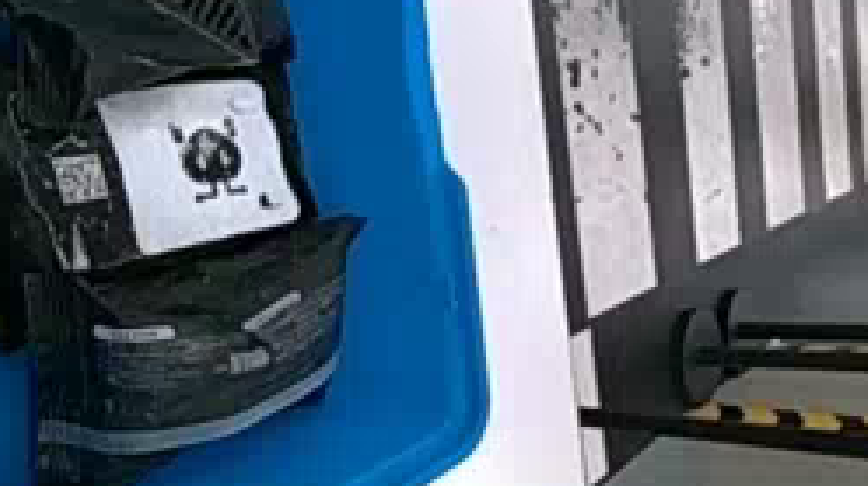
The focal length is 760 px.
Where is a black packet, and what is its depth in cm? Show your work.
Pixel: (187, 344)
Endpoints: (35, 403), (337, 345)
Size in the image = √((337 − 35)² + (403 − 345)²) = 308 px
Physical size ≈ 9.9 cm
Distance = focal length × physical size ÷ size in the image = 760 × 9.9 ÷ 308 = 24.4 cm
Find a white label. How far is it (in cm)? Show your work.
Pixel: (197, 138)
Endpoints: (178, 84), (223, 239)
Size in the image = √((223 − 178)² + (239 − 84)²) = 161 px
Physical size ≈ 5.3 cm
Distance = focal length × physical size ÷ size in the image = 760 × 5.3 ÷ 161 = 25.0 cm
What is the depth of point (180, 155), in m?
0.249
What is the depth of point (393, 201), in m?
0.320
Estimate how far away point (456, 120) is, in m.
0.426
